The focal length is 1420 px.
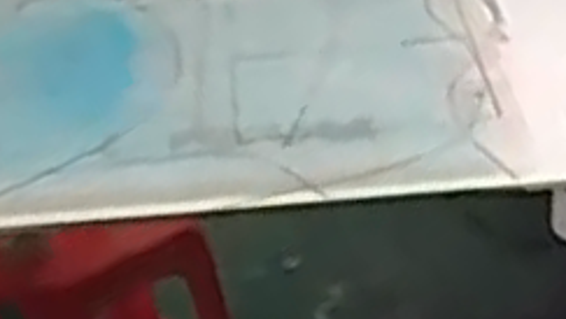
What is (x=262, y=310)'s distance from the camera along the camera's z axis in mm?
2557

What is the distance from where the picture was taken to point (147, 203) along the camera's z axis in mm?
1283

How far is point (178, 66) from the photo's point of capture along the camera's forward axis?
4.907 feet

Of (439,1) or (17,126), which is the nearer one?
(17,126)

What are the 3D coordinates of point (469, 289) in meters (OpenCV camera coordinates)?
(0.320, 0.224, 2.425)

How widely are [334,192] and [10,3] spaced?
0.573 meters

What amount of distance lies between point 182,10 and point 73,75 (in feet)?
0.608

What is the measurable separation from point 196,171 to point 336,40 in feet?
0.980

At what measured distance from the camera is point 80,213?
1290mm

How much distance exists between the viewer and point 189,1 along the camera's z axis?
161.9 cm

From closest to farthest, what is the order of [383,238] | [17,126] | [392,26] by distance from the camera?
[17,126] → [392,26] → [383,238]

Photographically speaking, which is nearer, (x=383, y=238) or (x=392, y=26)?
(x=392, y=26)

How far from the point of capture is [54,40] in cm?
155.5

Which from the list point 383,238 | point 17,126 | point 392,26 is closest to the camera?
point 17,126

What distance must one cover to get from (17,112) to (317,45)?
1.069 ft

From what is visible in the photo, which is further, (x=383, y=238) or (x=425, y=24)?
(x=383, y=238)

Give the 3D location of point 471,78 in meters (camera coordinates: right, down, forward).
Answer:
(0.189, -0.082, 1.418)

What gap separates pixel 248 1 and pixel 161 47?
0.147 metres

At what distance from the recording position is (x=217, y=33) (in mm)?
1569

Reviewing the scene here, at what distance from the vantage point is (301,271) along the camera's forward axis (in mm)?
2524

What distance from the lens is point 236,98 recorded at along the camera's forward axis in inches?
56.04

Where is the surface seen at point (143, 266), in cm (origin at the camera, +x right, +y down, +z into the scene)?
(-19.8, 15.2, 202.2)

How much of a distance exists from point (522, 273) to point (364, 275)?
29.0 cm
